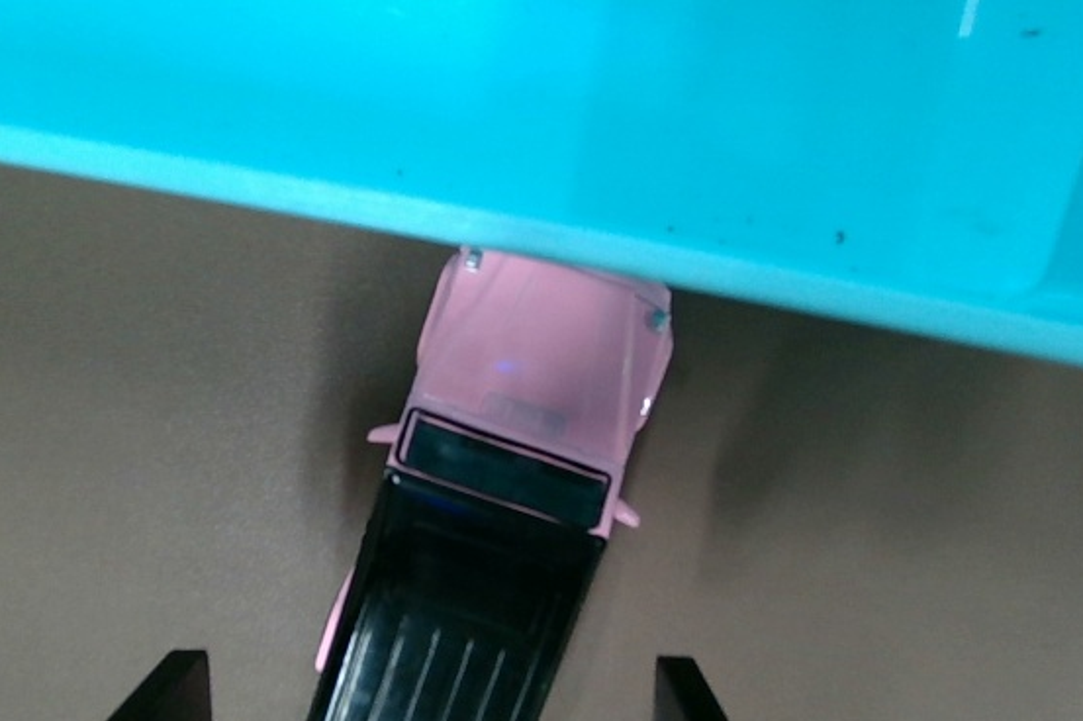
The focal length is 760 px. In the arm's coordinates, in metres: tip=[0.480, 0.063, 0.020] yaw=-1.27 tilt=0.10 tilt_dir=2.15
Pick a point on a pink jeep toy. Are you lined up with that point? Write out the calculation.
Pink jeep toy: at (486, 559)
Where the gripper would land: (438, 671)
Error right in the picture ≈ 0.011 m
Error up in the picture ≈ 0.027 m
Picture right, in the arm's axes = (cos(yaw), sin(yaw)) = (cos(-1.27), sin(-1.27)) = (0.296, -0.955)
Picture up, in the arm's axes = (-sin(yaw), cos(yaw)) = (0.955, 0.296)
Move = error right × picture right + error up × picture up = 0.011 × (0.296, -0.955) + 0.027 × (0.955, 0.296) = (0.029, -0.003) m
Target = tip + move = (0.480, 0.063) + (0.029, -0.003) = (0.509, 0.060) m
Length of the move = √(0.029² + (-0.003)²) = 0.029 m
Lined up (within 0.02 m)? 0.029 ≥ 0.02, so no
